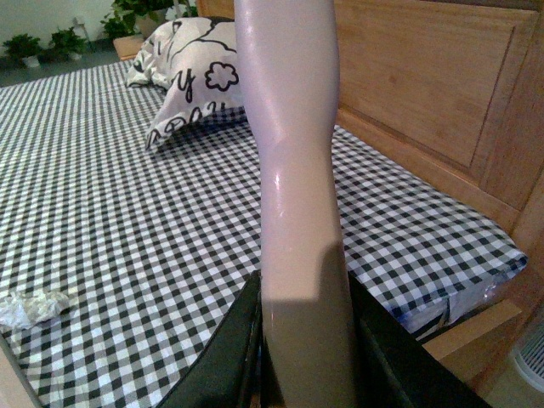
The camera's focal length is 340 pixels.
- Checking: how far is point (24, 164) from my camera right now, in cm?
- Approx. 70.2 cm.
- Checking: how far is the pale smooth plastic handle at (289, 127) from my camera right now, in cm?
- Approx. 10.4 cm.
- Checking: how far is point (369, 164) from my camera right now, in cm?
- Approx. 57.9 cm.
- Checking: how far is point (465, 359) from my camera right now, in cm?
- Approx. 45.4 cm.
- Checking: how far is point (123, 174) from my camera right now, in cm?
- Approx. 62.7 cm.
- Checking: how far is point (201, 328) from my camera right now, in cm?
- Approx. 36.3 cm.
